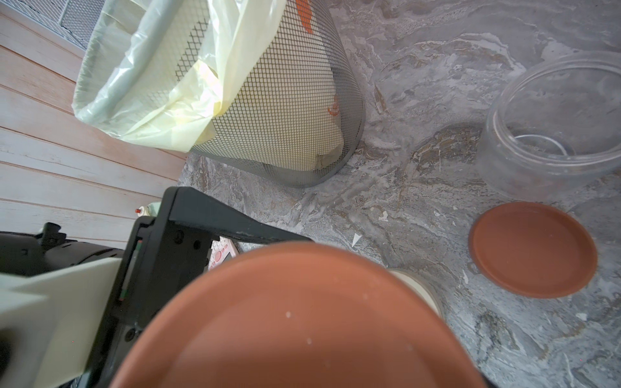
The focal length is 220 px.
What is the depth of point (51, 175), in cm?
51.2
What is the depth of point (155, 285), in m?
0.111
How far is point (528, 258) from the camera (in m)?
0.203
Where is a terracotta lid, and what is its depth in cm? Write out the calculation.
Location: (533, 251)
Edge pixels: (522, 294), (544, 205)
Apparent span = √((544 - 522)² + (294 - 205)²) = 92 px
Real span ≈ 8.2 cm
Distance from the camera = focal length · real span / apparent span = 220 · 8.2 / 92 = 19.6 cm
